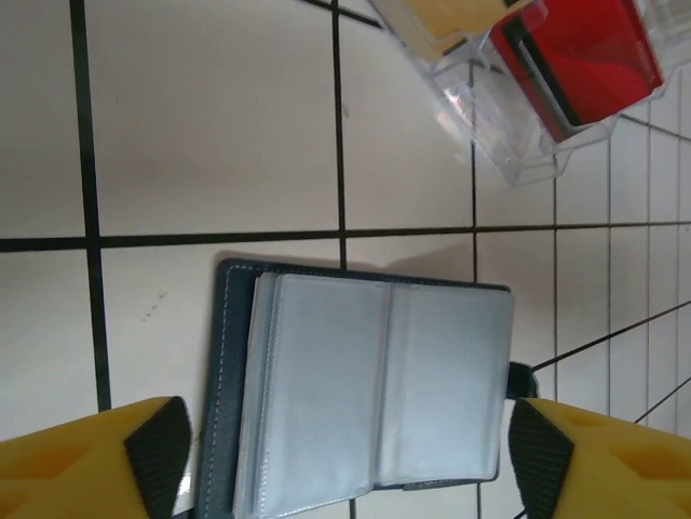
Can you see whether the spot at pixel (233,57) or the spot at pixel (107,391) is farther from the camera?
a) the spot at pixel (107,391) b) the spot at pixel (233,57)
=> b) the spot at pixel (233,57)
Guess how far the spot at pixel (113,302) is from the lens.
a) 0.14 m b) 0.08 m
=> a) 0.14 m
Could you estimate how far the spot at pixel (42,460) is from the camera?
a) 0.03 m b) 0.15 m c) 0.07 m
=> c) 0.07 m
